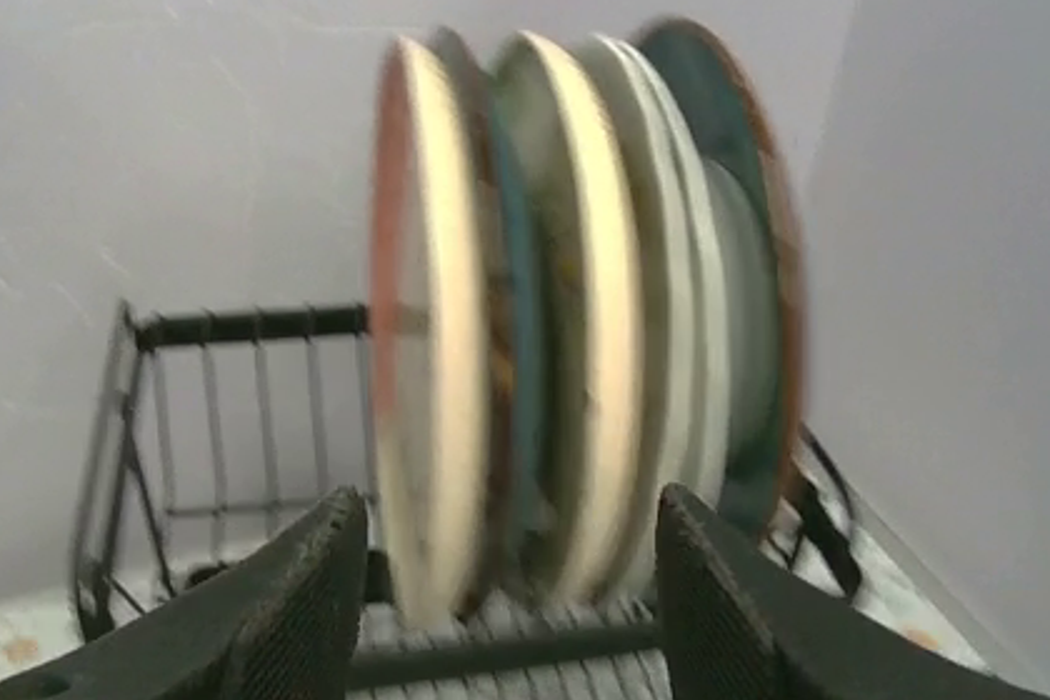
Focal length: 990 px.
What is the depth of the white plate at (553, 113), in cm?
31.5
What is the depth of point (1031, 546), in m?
0.614
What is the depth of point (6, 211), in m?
0.520
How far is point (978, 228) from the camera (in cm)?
60.9
